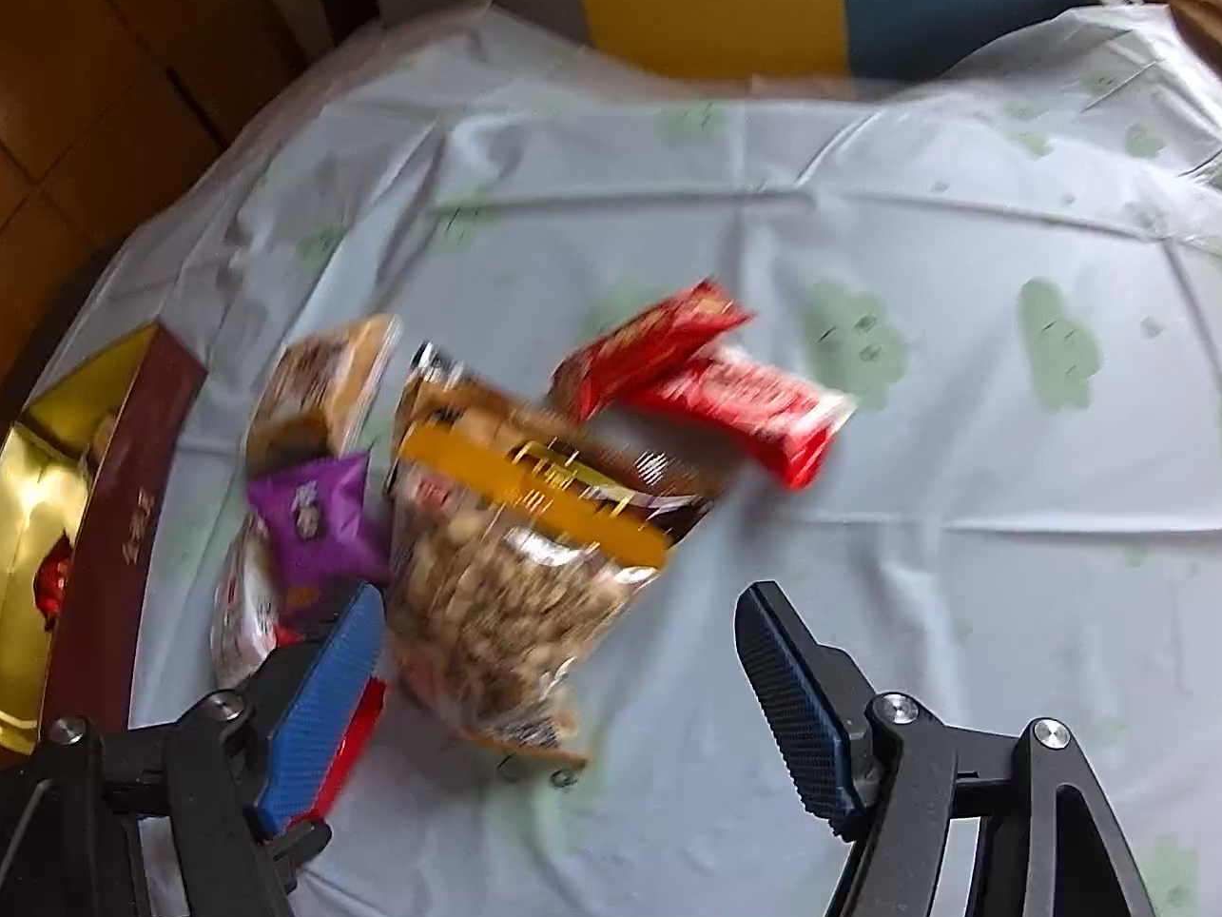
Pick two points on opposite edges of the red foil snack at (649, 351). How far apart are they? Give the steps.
True size ≈ 2.4 cm
Edges: (630, 320), (663, 375)
Size in the image = √((663 - 630)² + (375 - 320)²) = 64 px
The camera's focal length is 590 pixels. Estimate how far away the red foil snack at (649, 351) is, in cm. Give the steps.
Depth = focal length · true size / size in the image = 590 · 2.4 / 64 = 22.1 cm
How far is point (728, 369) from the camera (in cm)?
20.6
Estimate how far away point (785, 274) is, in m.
0.235
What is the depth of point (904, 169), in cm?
24.7
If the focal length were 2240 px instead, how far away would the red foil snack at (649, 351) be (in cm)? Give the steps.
Depth = focal length · true size / size in the image = 2240 · 2.4 / 64 = 84.0 cm
